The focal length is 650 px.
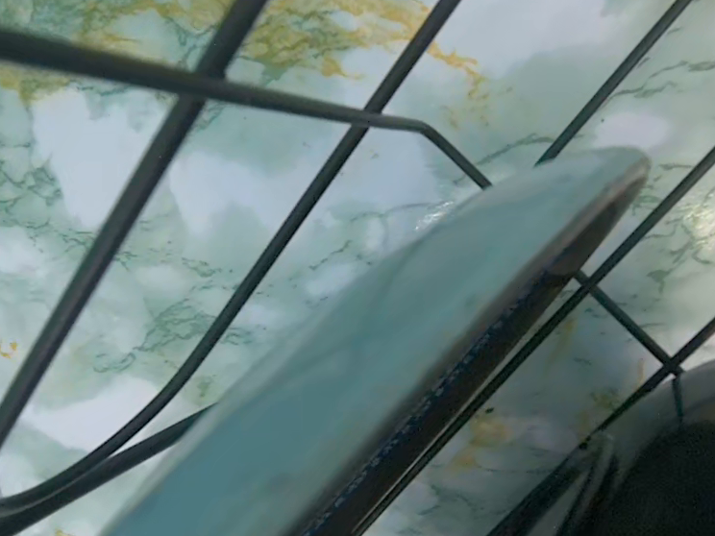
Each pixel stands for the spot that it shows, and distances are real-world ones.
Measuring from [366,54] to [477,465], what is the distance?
116 mm

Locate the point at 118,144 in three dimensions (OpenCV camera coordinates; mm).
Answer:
(-75, -36, 215)

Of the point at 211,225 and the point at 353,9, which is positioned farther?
the point at 211,225

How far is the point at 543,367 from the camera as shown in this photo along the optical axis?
7.04 inches

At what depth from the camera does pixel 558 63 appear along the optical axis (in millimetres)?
166

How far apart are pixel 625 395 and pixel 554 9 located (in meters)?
0.097

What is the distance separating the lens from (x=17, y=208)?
23.3 centimetres

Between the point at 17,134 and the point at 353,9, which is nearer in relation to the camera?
the point at 353,9

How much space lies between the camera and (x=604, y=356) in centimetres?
17.3

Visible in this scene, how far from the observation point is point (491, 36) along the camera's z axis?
17.1cm

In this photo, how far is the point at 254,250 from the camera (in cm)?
20.5

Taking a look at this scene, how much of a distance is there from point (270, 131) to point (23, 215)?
0.098m

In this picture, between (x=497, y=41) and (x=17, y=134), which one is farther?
(x=17, y=134)

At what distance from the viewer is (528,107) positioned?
0.559 ft

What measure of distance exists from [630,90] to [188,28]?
12.6 cm

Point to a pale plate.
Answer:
(238, 503)

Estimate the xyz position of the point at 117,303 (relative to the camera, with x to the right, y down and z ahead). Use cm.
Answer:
(-8.0, 1.1, 22.6)

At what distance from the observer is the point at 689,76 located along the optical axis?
6.15 inches
